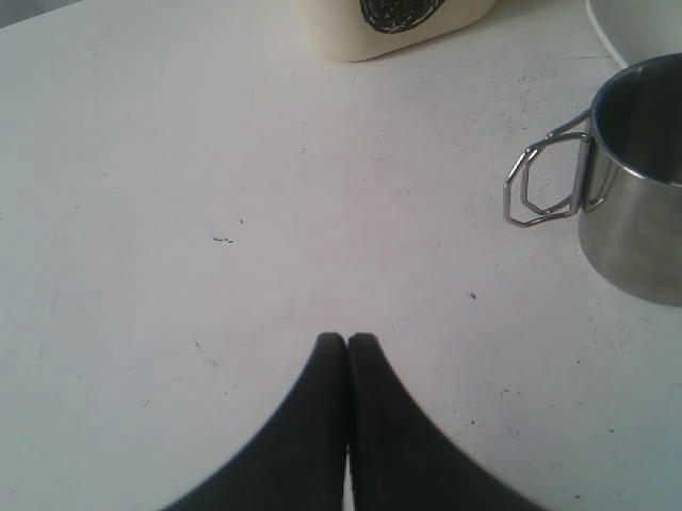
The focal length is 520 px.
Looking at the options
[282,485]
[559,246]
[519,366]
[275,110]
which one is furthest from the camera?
[275,110]

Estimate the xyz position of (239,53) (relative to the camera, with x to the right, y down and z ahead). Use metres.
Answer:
(-0.088, -0.156, 0.462)

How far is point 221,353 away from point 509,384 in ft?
0.453

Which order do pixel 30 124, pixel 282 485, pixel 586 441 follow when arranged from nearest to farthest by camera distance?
1. pixel 282 485
2. pixel 586 441
3. pixel 30 124

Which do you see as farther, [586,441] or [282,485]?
[586,441]

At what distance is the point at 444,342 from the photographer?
244 millimetres

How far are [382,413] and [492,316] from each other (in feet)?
0.583

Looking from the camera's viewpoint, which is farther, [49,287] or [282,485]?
[49,287]

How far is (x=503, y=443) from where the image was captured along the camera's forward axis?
0.211 meters

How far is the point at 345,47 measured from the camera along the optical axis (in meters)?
0.400

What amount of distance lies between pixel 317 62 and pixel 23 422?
315 mm

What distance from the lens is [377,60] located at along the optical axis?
41.0 centimetres

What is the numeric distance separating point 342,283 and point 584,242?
0.397 ft

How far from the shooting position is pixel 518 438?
0.211 meters

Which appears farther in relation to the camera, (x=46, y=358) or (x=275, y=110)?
(x=275, y=110)

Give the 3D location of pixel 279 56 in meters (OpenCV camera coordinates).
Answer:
(-0.051, -0.148, 0.445)

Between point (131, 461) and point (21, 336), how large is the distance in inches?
4.54

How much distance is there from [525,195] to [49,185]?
0.333 metres

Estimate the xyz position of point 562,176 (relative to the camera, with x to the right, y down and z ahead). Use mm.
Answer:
(124, -31, 295)

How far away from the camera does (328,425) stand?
0.080 m

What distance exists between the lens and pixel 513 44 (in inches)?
15.17

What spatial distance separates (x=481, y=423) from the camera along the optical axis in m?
0.217

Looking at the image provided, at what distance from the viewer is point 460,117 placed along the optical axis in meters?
0.345
